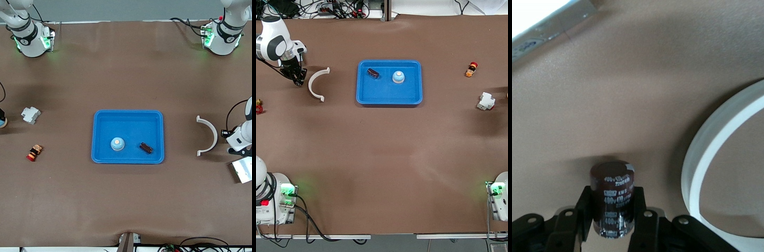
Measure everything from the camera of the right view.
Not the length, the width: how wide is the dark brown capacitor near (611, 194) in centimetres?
Around 2.6 centimetres across.
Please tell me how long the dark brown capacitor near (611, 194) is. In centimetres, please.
Somewhere around 5.1 centimetres.
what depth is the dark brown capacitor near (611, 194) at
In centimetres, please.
The camera is 12.8 centimetres from the dark brown capacitor near (611, 194).
